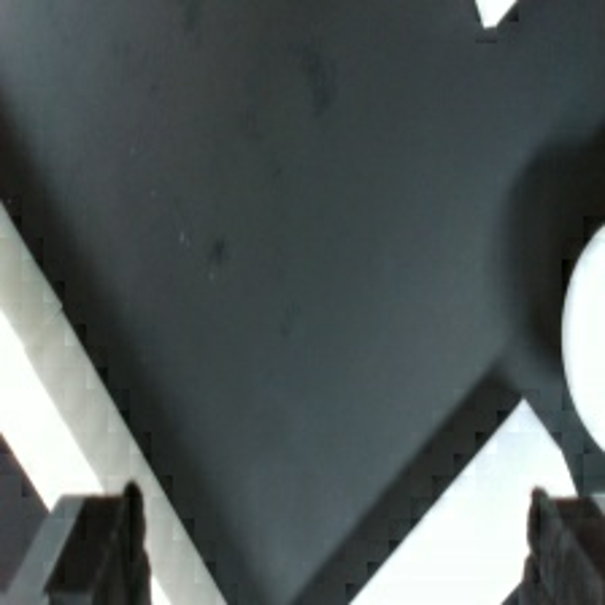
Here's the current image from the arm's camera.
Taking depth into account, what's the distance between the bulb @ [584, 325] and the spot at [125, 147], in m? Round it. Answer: Approximately 0.19 meters
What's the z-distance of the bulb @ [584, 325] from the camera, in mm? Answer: Approximately 177 millimeters
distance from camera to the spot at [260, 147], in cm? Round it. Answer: Approximately 18 centimeters
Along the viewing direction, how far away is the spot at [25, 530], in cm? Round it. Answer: Approximately 20 centimeters
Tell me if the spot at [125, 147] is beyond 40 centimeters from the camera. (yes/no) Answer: No
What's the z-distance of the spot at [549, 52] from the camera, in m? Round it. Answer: Approximately 0.18 meters
